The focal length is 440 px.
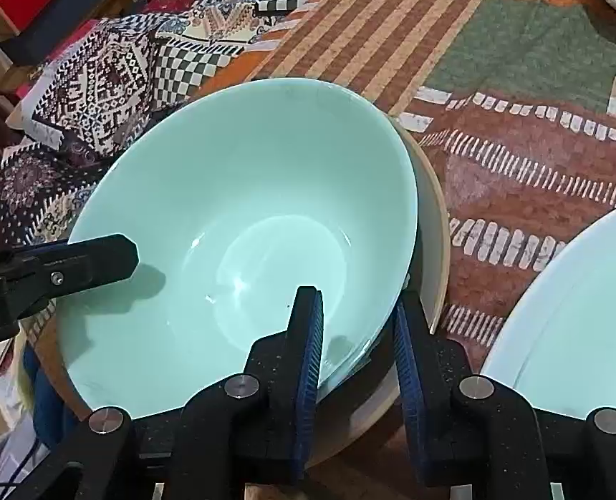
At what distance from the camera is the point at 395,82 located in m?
0.241

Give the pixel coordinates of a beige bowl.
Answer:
(429, 209)

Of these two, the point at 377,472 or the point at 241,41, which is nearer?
the point at 377,472

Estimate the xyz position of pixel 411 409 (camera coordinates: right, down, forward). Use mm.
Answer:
(19, 32, 81)

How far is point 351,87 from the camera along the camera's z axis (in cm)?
25.3

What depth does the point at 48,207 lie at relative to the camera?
488mm

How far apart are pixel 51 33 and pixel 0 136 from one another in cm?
78.0

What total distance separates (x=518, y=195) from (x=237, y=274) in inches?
4.88

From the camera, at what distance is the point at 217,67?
1.601ft

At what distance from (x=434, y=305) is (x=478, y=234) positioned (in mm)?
66

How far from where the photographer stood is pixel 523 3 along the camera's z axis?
233mm

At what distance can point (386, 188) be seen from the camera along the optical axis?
0.142 metres

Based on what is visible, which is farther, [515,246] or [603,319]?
[515,246]

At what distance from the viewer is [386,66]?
0.825 feet

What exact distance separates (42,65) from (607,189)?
849 millimetres

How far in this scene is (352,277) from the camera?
0.520ft

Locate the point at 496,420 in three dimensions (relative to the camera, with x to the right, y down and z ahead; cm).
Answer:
(3.1, 3.0, 6.7)

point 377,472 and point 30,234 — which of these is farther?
point 30,234
